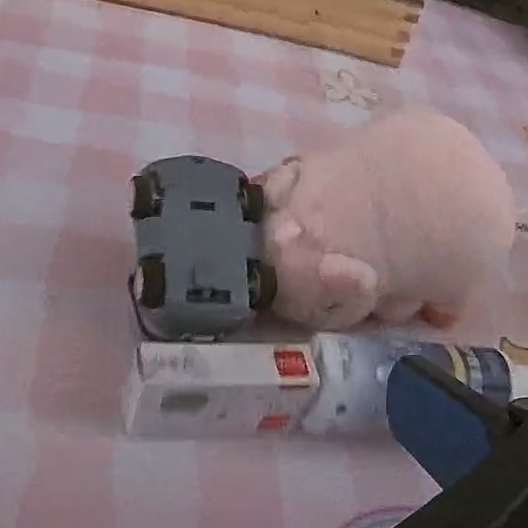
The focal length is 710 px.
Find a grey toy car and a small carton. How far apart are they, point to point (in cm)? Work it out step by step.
Grey toy car: pixel (198, 250), depth ≈ 22.2 cm
Small carton: pixel (223, 390), depth ≈ 20.3 cm
Difference across the image ≈ 4.0 cm
Depth difference = 22.2 - 20.3 = 1.9 cm
Total distance = sqrt(difference across the image^2 + depth difference^2) = sqrt(4.0^2 + 1.9^2) = 4.4 cm
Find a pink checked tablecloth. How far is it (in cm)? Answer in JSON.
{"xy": [13, 131], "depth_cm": 30.8}
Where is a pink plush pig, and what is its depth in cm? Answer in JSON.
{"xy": [391, 218], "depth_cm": 22.9}
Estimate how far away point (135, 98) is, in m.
0.345
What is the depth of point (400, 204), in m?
0.231
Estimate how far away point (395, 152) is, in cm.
23.8
